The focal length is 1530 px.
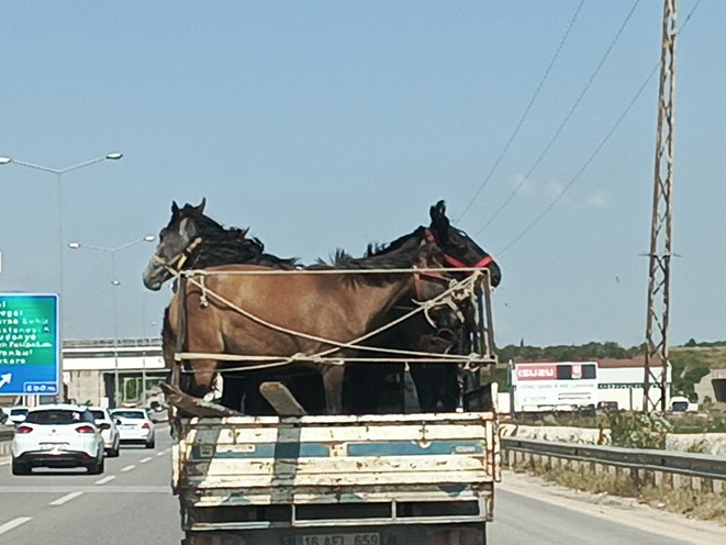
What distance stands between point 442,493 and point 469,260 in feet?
6.17

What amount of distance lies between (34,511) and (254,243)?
37.4 feet

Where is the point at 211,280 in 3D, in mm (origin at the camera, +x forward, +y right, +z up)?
(10731, -1063, -58)

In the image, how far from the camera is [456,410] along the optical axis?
11.4 metres

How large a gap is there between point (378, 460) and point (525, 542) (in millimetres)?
6997

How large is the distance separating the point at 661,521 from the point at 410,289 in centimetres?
1122

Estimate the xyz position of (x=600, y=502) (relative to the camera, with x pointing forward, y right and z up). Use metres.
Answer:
(25.59, 3.98, -3.86)

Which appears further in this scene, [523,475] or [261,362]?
[523,475]

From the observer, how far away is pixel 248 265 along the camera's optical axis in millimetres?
11029

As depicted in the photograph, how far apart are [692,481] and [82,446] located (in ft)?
48.1

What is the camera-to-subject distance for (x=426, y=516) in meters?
10.4

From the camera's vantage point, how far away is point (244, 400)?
37.5 feet

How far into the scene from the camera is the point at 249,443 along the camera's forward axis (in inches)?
396

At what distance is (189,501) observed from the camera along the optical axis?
10103mm

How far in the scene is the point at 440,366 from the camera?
446 inches

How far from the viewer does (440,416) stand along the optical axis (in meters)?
10.2

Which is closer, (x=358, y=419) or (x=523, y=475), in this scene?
(x=358, y=419)

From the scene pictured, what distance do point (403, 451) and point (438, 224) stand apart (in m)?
1.94

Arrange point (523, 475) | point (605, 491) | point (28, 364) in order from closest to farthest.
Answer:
1. point (605, 491)
2. point (523, 475)
3. point (28, 364)

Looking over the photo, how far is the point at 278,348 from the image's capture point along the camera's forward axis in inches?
424

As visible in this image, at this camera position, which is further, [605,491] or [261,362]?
[605,491]

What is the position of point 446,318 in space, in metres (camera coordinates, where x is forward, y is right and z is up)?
(11.06, 0.60, -0.33)

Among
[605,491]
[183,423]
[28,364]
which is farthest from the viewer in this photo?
[28,364]
